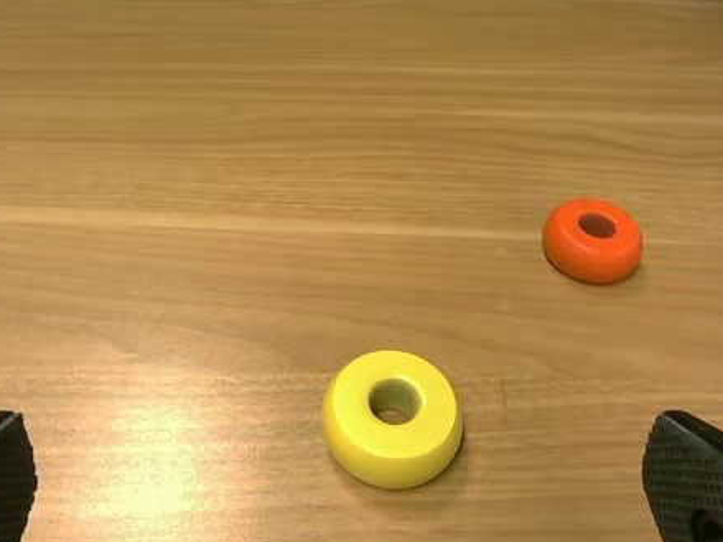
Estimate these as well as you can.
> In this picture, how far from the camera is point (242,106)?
0.381 m.
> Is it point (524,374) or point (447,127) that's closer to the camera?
Point (524,374).
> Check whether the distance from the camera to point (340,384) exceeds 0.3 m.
No.
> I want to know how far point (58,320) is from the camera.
0.263 m.
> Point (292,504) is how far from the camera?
0.217 m.
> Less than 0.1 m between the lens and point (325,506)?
No.
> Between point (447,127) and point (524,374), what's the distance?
0.172 m.
